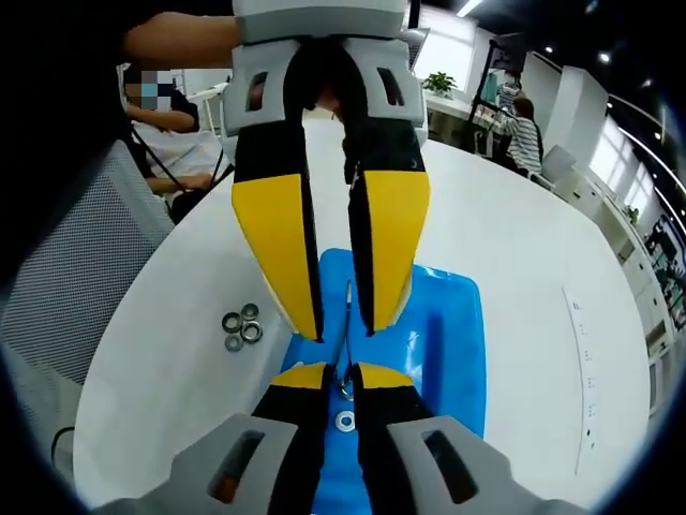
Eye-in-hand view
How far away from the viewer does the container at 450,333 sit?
Its depth is about 0.164 m.

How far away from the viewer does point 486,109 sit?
Its depth is about 1.341 m.

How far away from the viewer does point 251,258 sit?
Its depth is about 0.220 m.

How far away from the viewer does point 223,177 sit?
Its depth is about 0.698 m.

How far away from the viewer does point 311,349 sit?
Its depth is about 0.164 m.

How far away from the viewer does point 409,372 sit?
Its depth is about 0.158 m.

